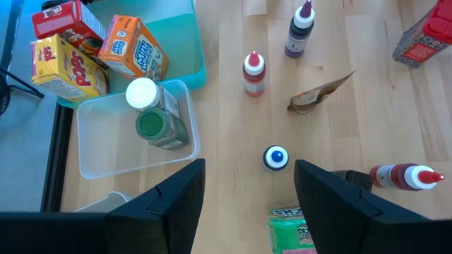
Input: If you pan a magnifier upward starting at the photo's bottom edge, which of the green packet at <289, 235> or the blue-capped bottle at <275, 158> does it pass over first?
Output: the green packet
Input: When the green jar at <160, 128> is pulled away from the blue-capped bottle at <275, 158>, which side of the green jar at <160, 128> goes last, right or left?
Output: right
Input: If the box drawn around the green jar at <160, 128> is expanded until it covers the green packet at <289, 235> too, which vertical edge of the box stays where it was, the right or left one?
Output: left
